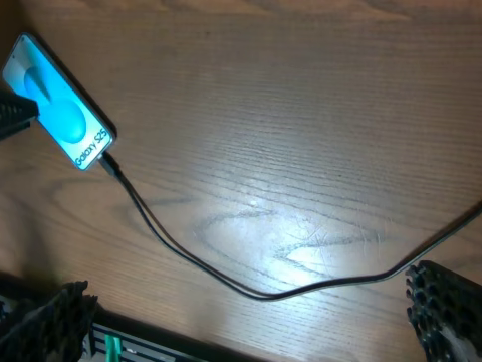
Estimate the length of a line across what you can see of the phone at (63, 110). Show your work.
Physical span ~ 14.4 cm
Edge pixels: (12, 49), (100, 154)
Span in the image = sqrt((100 - 12)**2 + (154 - 49)**2) = 137 px
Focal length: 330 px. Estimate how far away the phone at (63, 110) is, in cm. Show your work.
Depth = focal length * physical span / span in the image = 330 * 14.4 / 137 = 34.7 cm
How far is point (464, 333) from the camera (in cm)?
6.5
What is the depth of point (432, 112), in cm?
25.4
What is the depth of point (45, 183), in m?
0.41
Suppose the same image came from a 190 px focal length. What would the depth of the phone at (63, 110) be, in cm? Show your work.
Depth = focal length * physical span / span in the image = 190 * 14.4 / 137 = 20.0 cm
